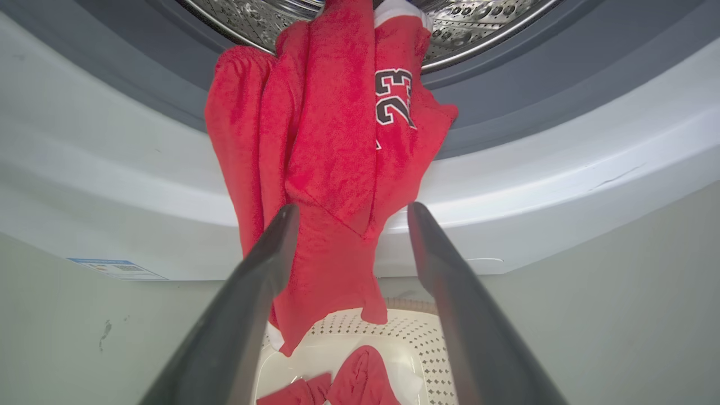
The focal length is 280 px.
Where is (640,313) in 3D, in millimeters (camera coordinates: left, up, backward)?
(-527, -224, -491)

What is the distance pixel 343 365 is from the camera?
370mm

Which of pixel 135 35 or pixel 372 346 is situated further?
pixel 372 346

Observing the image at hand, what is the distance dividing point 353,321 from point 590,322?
1.456ft

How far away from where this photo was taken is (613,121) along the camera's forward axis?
0.170m

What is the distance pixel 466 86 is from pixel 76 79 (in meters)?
0.240

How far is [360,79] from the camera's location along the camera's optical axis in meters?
0.164

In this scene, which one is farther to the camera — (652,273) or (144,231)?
(652,273)

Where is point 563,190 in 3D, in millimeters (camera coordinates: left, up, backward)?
(-161, 3, -216)

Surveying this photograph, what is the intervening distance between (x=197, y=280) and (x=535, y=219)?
448mm

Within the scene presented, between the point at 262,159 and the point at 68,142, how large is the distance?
0.443 ft

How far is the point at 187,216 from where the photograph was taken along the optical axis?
22.8 centimetres

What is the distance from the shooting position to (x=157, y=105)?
15.8 centimetres

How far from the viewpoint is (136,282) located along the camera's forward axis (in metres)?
0.395

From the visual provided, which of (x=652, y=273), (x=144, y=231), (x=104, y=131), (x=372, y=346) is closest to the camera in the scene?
(x=104, y=131)

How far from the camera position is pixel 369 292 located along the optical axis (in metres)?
0.223

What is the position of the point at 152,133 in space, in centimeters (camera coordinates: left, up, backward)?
(13.4, 3.9, -17.6)

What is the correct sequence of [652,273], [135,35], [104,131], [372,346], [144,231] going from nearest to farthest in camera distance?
[135,35], [104,131], [144,231], [372,346], [652,273]

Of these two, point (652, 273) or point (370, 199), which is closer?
point (370, 199)

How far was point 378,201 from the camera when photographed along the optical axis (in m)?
0.177

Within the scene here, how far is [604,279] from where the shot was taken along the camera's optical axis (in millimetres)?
521

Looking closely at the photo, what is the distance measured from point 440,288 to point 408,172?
100 millimetres

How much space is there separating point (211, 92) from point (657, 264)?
838 millimetres
